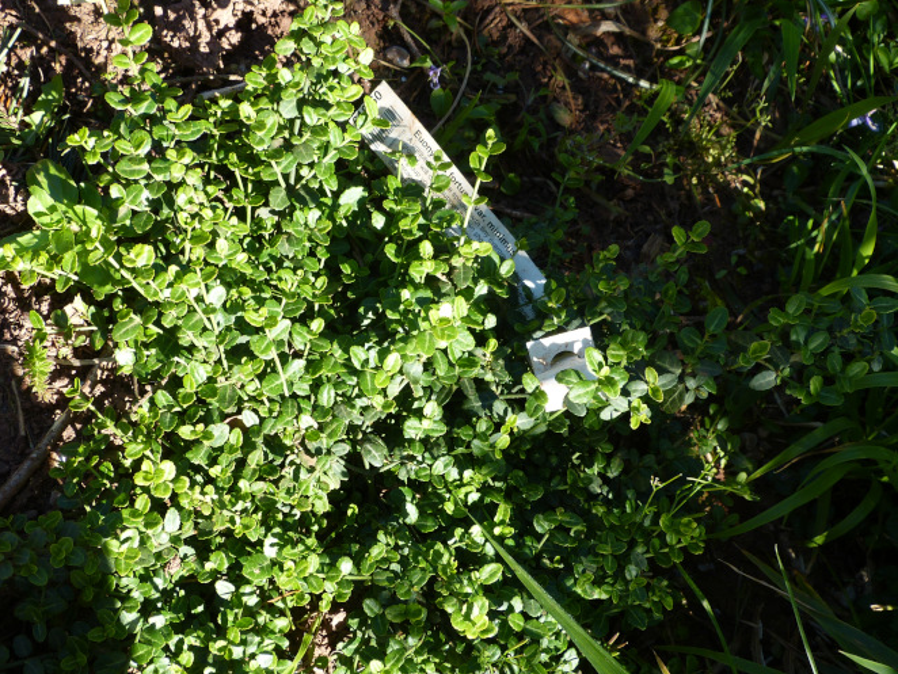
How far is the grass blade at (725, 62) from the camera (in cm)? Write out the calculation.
Edges: (761, 17), (687, 119)
Real size ≈ 8.1 cm
Size in pixels = √((761 - 687)² + (119 - 17)²) = 126 px
Focal length ≈ 1350 px
Depth = focal length × real size / size in pixels = 1350 × 8.1 / 126 = 86.8 cm
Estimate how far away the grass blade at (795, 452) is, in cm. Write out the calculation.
Edges: (749, 477), (850, 420)
Real size ≈ 6.1 cm
Size in pixels = √((850 - 749)² + (477 - 420)²) = 116 px
Depth = focal length × real size / size in pixels = 1350 × 6.1 / 116 = 71.0 cm
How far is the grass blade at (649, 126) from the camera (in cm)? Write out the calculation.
Edges: (667, 79), (624, 163)
Real size ≈ 6.0 cm
Size in pixels = √((667 - 624)² + (163 - 79)²) = 94 px
Depth = focal length × real size / size in pixels = 1350 × 6.0 / 94 = 86.2 cm
